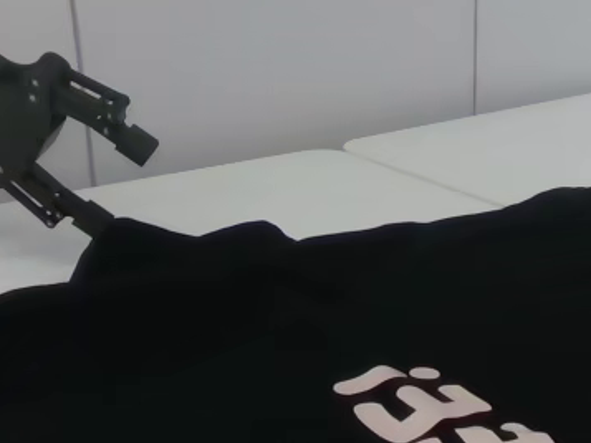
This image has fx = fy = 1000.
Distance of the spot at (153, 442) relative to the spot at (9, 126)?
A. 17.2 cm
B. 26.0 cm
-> B
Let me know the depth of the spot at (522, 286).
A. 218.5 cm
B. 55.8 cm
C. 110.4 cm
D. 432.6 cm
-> B
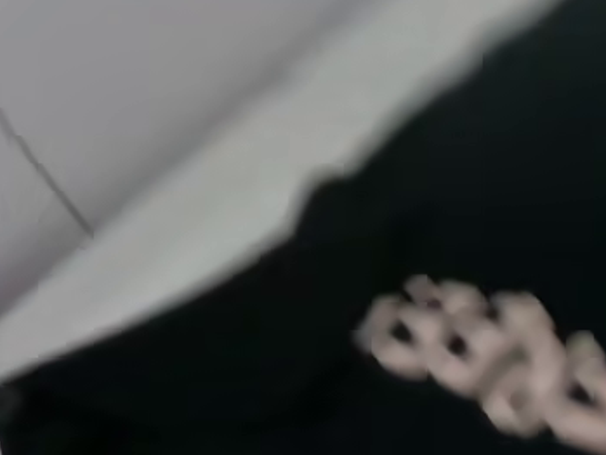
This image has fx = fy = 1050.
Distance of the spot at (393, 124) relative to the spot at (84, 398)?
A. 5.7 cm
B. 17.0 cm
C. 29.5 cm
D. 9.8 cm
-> C
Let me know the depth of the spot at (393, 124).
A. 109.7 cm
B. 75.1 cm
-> B
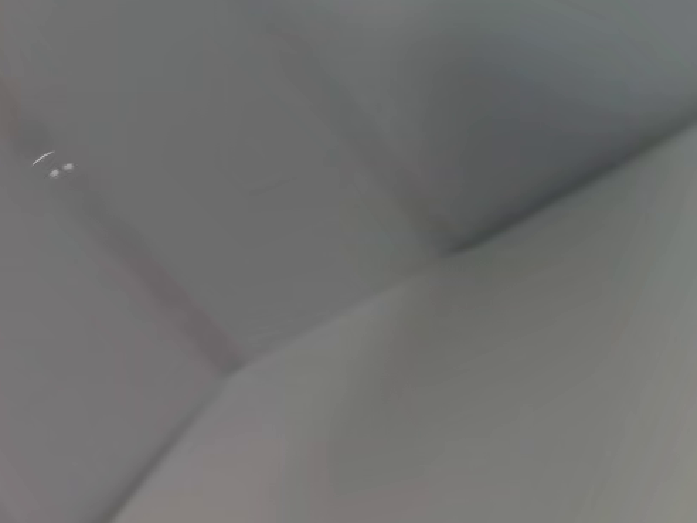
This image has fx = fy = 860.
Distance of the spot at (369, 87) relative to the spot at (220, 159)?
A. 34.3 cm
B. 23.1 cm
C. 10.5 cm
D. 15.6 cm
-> B
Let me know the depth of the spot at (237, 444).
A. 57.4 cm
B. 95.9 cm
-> B
